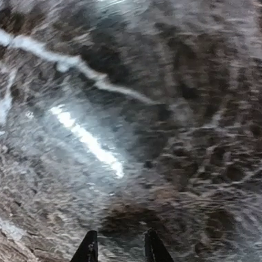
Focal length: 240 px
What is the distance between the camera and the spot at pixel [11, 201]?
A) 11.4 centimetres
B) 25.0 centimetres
A) 11.4 centimetres
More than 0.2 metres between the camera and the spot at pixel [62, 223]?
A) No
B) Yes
A) No
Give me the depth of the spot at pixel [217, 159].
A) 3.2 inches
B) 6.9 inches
A) 3.2 inches
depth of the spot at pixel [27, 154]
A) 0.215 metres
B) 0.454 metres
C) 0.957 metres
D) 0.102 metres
D) 0.102 metres
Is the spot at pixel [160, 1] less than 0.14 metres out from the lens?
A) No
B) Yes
B) Yes
